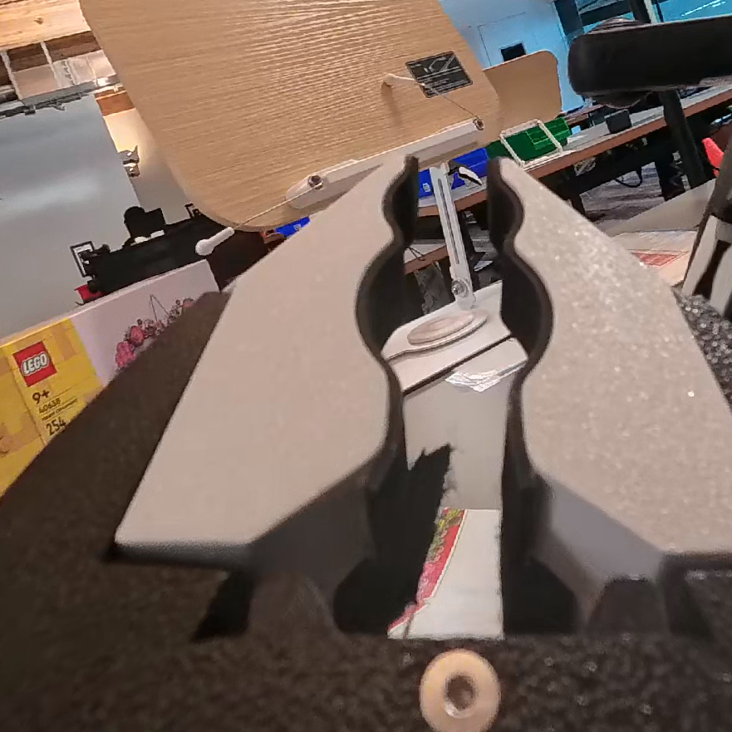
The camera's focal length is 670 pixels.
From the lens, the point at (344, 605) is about 29.2 cm away.
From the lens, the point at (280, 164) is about 48.8 cm away.
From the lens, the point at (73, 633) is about 6.7 cm away.
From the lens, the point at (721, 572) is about 6.4 cm away.
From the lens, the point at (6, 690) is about 6.4 cm away.
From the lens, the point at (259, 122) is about 49.0 cm away.
